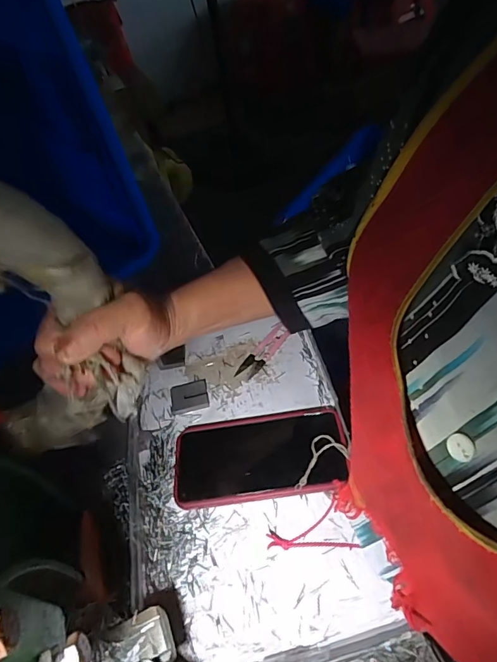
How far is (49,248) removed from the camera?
0.803ft

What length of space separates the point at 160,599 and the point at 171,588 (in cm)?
1.0

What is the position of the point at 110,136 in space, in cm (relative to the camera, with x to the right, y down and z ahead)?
(-16.0, -22.8, 51.4)

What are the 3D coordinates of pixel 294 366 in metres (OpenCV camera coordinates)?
(0.053, 0.039, 0.492)

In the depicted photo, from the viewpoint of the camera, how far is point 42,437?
34.6cm

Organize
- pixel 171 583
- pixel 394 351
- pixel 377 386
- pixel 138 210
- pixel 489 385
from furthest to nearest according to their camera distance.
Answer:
pixel 138 210 → pixel 171 583 → pixel 377 386 → pixel 394 351 → pixel 489 385

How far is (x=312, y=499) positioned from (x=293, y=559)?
52 millimetres

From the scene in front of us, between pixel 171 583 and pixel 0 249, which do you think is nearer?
pixel 0 249

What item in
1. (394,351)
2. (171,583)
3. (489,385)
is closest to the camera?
(489,385)

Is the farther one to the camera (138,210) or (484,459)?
(138,210)

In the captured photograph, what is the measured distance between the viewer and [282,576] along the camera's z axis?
0.36 m

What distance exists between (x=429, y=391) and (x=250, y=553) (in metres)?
0.24

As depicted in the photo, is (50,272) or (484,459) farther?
(50,272)

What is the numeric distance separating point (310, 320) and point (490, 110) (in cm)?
24.0

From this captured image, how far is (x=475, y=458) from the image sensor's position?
0.19m

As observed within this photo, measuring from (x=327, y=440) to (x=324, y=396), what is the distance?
0.214 feet

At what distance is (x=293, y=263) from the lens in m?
0.37

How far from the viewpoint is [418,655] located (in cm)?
32.0

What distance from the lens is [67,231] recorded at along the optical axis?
251 millimetres

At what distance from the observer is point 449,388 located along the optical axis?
8.01 inches

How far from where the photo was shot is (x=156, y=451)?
0.45 m

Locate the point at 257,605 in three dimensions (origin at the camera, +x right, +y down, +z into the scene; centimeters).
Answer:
(0.7, 21.5, 35.3)

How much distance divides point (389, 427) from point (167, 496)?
0.819ft
